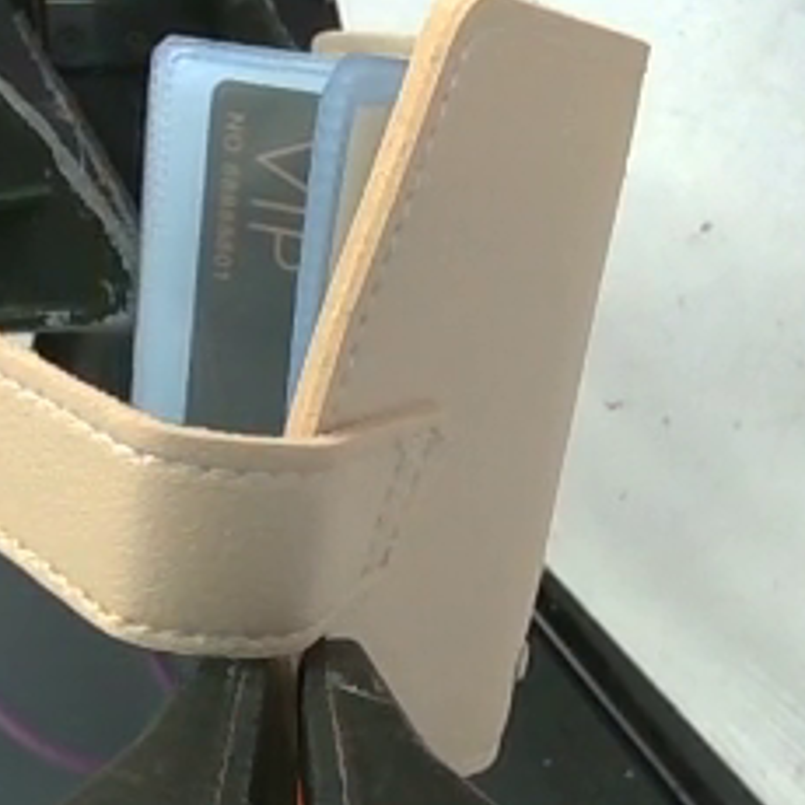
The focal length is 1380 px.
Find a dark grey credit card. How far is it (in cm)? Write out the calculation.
Pixel: (260, 127)
Edges: (203, 253), (297, 263)
Size in pixels = √((297 − 203)² + (263 − 253)²) = 95 px
Actual size ≈ 1.0 cm
Depth = focal length × actual size ÷ size in pixels = 1380 × 1.0 ÷ 95 = 14.5 cm
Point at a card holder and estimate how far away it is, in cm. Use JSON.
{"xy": [383, 526], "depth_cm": 14.1}
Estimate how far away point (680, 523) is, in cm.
52.5
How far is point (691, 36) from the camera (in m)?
0.585
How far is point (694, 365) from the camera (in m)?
0.539
